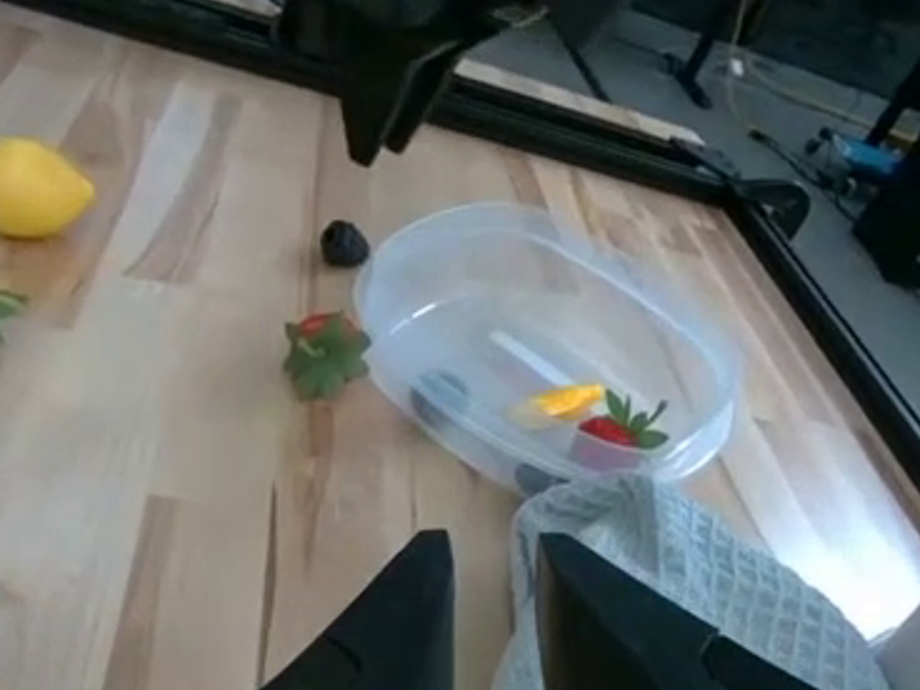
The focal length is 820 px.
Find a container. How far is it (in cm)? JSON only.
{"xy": [508, 313], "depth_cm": 43.8}
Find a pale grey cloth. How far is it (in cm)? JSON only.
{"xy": [631, 518], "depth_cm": 27.2}
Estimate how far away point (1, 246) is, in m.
0.355
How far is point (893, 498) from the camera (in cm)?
44.3
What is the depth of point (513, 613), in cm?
29.9
